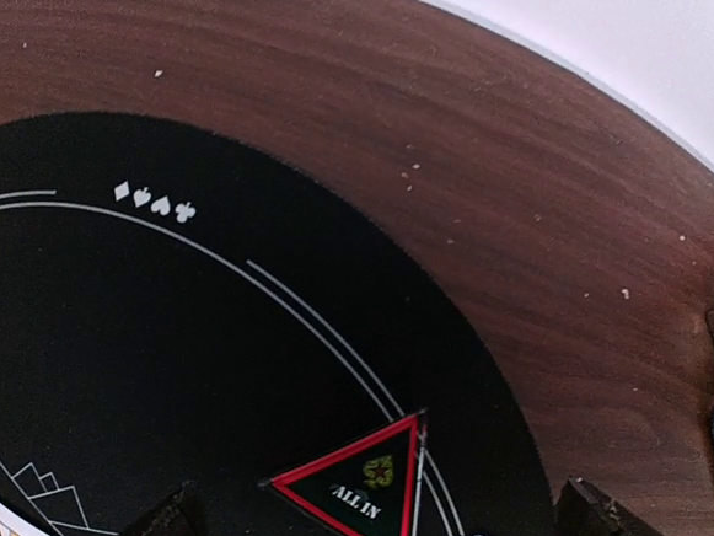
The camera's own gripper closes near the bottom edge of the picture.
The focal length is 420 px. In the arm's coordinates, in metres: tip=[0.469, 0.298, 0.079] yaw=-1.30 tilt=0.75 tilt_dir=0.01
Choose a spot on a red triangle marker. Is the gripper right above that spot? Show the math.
Red triangle marker: pixel (363, 488)
Spot straight below the gripper: (350, 483)
Offset right in the image ≈ 0.005 m
Offset up in the image ≈ -0.002 m
Image right, in the arm's axes = (cos(yaw), sin(yaw)) = (cos(-1.30), sin(-1.30)) = (0.267, -0.964)
Image up, in the arm's axes = (-sin(yaw), cos(yaw)) = (0.964, 0.267)
Move = offset right × image right + offset up × image up = 0.005 × (0.267, -0.964) + (-0.002) × (0.964, 0.267) = (-0.001, -0.005) m
Goal = tip + move = (0.469, 0.298) + (-0.001, -0.005) = (0.468, 0.293) m
Length of the move = √((-0.001)² + (-0.005)²) = 0.005 m
Lined up (within 0.02 m)? 0.005 < 0.02, so yes
